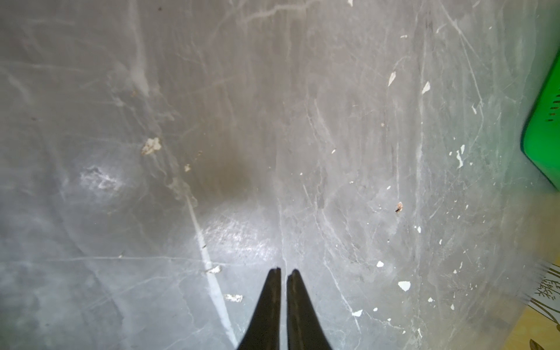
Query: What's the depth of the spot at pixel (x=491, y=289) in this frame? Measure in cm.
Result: 35.4
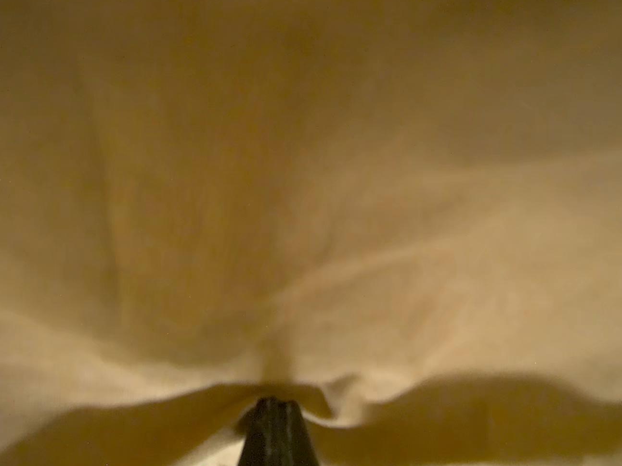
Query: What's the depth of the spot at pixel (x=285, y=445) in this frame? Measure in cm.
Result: 7.4
